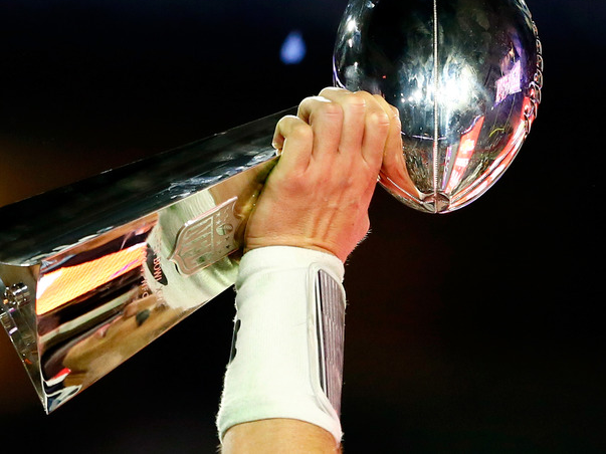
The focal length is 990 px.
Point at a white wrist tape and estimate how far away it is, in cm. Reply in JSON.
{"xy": [285, 338], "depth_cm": 80.1}
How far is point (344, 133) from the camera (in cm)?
85.8
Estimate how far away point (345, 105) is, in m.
0.855
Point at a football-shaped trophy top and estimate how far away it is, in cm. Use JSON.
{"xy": [442, 65], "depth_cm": 86.5}
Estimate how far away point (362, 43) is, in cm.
89.2
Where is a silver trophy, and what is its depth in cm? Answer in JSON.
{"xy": [212, 184], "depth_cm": 79.3}
